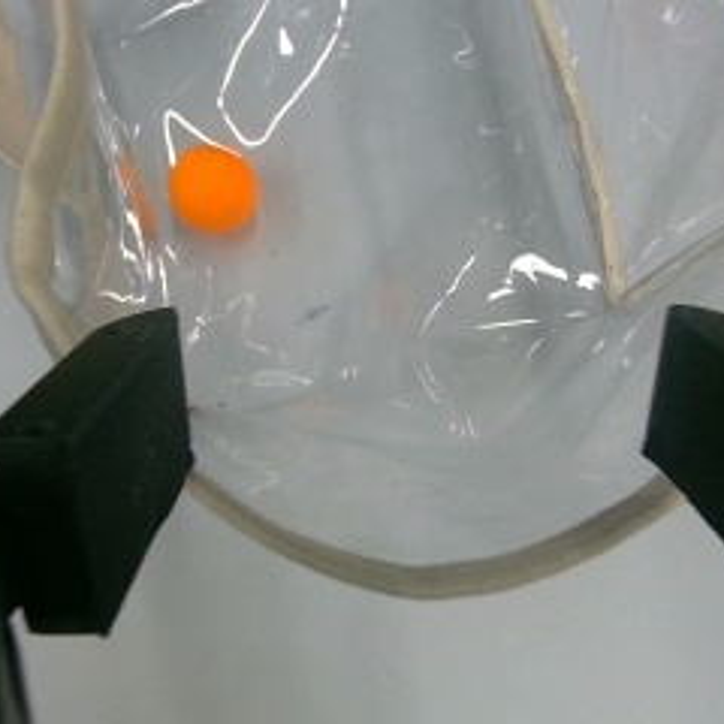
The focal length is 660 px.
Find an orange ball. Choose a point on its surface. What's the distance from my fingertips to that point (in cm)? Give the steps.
Where the fingertips would meet: pixel (424, 400), depth ~ 11.2 cm
Orange ball: pixel (212, 176), depth ~ 28.9 cm
Ahead = object depth - fingertip depth = 28.9 - 11.2 = 17.7 cm
Right of the fingertips ~ -7.9 cm
Down from the fingertips ~ -8.8 cm
Total distance = sqrt(ahead**2 + right**2 + down**2) = sqrt(17.7**2 + (-7.9)**2 + (-8.8)**2) = 21.3 cm
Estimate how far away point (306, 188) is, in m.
0.325
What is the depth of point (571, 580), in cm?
30.9
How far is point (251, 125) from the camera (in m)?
0.328
